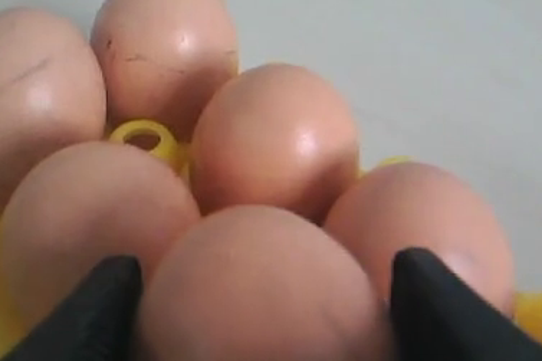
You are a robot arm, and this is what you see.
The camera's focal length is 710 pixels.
gap fingertips the orange-brown egg at [259, 353] (inches) ... 1.3
